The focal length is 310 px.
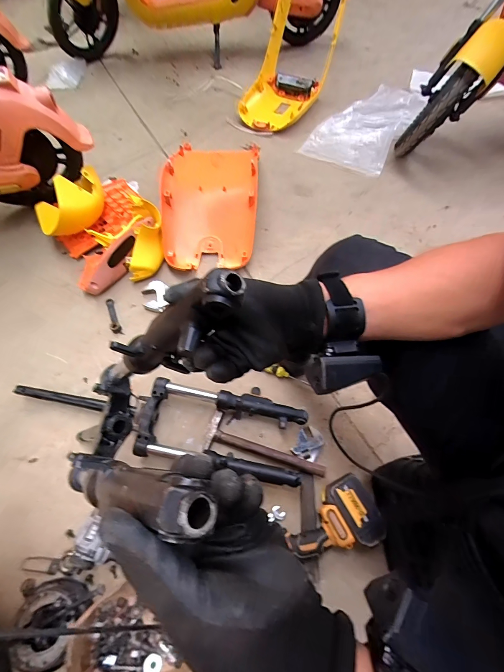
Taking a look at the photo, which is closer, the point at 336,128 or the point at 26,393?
the point at 26,393

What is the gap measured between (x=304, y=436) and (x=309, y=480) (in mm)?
94

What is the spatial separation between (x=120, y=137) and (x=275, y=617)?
1722 millimetres

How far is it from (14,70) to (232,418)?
6.235 feet

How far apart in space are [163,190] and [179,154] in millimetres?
243

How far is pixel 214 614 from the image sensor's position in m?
0.151

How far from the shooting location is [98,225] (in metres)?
1.075

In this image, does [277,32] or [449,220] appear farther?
[277,32]

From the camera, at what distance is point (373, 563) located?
1.988 feet

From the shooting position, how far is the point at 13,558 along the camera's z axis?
62.0 centimetres

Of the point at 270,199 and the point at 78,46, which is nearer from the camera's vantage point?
the point at 270,199

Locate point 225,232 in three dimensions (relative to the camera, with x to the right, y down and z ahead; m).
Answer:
(-0.088, -0.337, 1.004)

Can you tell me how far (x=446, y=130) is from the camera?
1289 mm

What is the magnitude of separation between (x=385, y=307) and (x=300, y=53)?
2652 millimetres

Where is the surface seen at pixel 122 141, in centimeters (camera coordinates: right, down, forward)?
(-58.0, -86.8, 138.2)

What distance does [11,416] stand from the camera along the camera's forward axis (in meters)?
0.752

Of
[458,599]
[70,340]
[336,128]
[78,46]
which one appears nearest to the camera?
[458,599]

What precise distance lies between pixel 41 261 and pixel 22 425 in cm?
57.9

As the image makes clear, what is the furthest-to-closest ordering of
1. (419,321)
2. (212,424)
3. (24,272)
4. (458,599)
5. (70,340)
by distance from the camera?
(24,272)
(70,340)
(212,424)
(458,599)
(419,321)

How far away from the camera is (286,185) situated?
119.8 centimetres

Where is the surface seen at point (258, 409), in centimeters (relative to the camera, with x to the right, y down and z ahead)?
(1.6, 16.9, 71.4)

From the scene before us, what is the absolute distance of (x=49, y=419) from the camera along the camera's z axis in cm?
75.5

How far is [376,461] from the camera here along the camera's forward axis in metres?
0.701
